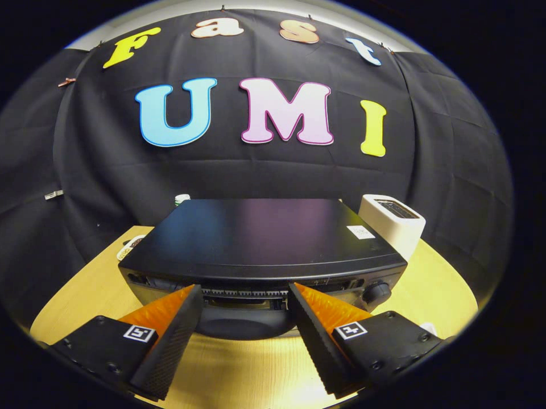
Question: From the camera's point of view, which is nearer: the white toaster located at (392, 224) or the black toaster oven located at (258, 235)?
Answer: The black toaster oven is nearer the lens.

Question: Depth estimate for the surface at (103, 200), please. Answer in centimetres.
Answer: About 56 centimetres.

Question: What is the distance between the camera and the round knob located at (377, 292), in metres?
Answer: 0.16 metres or so.

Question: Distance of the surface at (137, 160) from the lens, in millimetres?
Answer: I'd say 578 millimetres.

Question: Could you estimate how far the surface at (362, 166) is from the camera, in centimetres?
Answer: The camera is 76 centimetres from the surface at (362, 166).

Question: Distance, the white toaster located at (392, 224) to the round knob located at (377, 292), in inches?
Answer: About 11 inches, straight-line.

